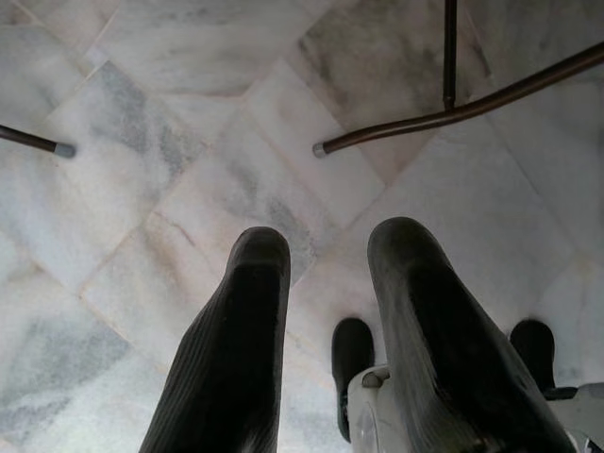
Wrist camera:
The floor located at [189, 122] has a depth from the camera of 0.72 metres.
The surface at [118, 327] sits 0.67 metres from the camera.
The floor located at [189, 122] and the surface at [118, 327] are 0.39 metres apart.
